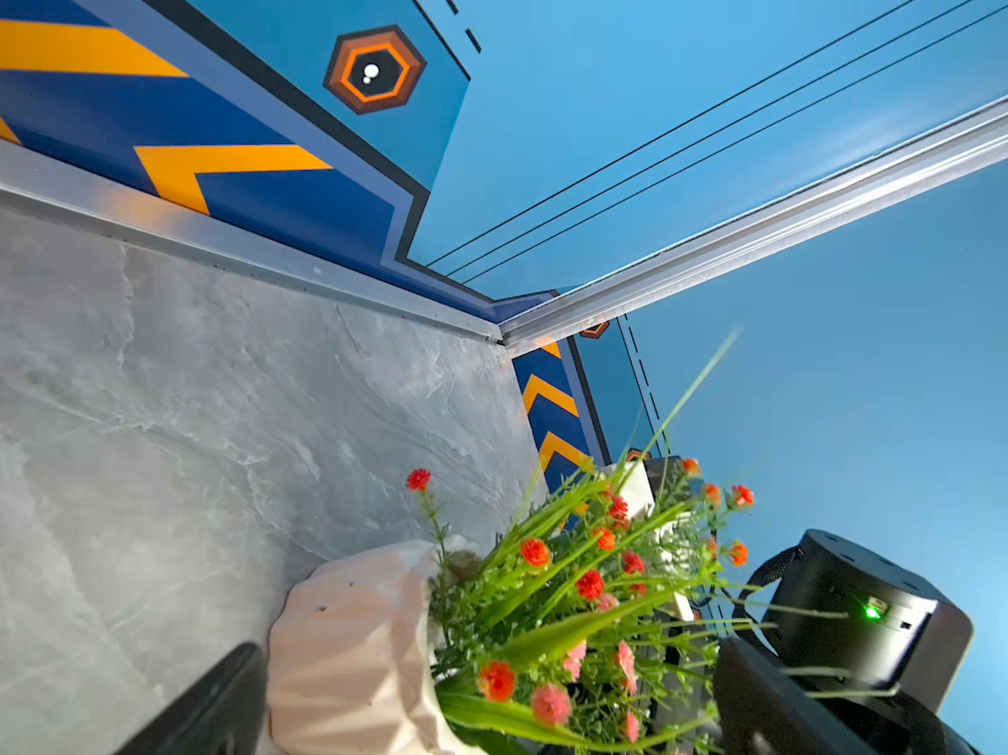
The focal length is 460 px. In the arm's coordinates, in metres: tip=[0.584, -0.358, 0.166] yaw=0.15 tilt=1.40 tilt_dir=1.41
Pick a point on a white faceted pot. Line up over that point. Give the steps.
White faceted pot: pixel (359, 724)
Where the gripper would land: (94, 731)
Error right in the picture: about 0.066 m
Error up in the picture: about 0.008 m
Picture right, in the arm's axes = (cos(yaw), sin(yaw)) = (cos(0.15), sin(0.15)) = (0.989, 0.149)
Picture up, in the arm's axes = (-sin(yaw), cos(yaw)) = (-0.149, 0.989)
Move = error right * picture right + error up * picture up = 0.066 * (0.989, 0.149) + 0.008 * (-0.149, 0.989) = (0.064, 0.018) m
New position = tip + move = (0.584, -0.358) + (0.064, 0.018) = (0.648, -0.340) m
Distance to move = sqrt(0.064^2 + 0.018^2) = 0.066 m
Lined up already (within 0.02 m)? 0.066 >= 0.02, so no
